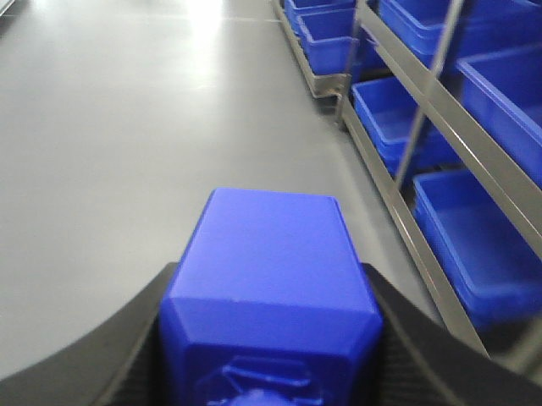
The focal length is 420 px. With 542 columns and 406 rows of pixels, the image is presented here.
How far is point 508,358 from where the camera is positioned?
0.910m

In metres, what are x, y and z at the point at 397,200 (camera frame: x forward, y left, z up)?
(1.408, -0.425, -0.040)

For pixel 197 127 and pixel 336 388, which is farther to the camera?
pixel 197 127

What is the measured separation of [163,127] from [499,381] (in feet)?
6.519

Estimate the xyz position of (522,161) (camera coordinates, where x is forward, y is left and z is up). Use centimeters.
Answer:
(84.4, -50.3, 5.4)

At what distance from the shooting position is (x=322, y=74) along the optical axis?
6.566 feet

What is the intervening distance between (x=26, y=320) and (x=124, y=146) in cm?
85.1

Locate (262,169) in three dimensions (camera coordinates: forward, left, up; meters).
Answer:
(1.755, 0.033, 0.078)

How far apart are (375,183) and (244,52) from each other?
1462mm

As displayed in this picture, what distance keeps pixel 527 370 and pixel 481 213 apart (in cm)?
55.3

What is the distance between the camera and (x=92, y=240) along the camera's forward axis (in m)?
1.415

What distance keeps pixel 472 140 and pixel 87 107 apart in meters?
1.747

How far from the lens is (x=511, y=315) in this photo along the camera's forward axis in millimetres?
988

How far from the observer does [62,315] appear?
3.936 feet

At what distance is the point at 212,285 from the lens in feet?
0.308

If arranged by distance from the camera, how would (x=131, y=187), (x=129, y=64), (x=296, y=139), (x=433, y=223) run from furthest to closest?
(x=129, y=64)
(x=296, y=139)
(x=131, y=187)
(x=433, y=223)

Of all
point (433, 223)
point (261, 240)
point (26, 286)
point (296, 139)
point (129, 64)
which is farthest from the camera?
point (129, 64)

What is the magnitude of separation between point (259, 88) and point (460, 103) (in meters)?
1.397

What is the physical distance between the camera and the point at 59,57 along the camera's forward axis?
2.440 meters

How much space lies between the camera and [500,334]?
1.019m

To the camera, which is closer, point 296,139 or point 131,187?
point 131,187

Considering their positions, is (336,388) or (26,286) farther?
(26,286)

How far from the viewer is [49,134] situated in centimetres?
186.5
